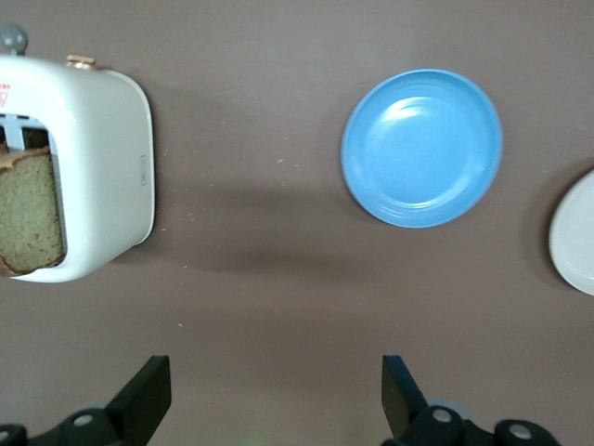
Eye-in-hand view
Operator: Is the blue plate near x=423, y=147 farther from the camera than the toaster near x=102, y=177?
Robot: Yep.
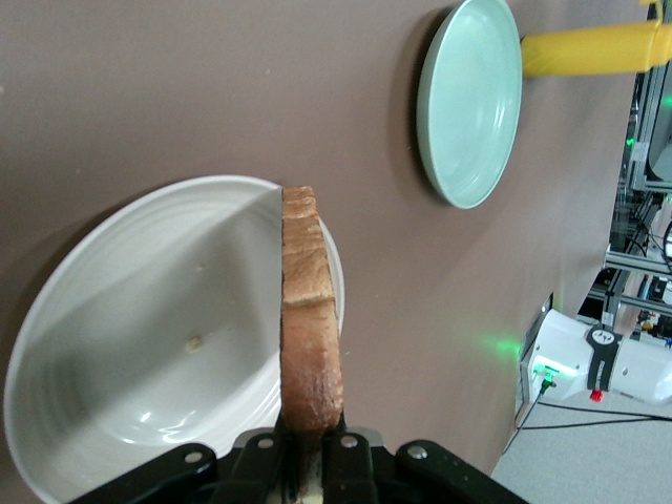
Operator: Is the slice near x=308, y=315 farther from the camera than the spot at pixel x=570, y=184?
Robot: Nope.
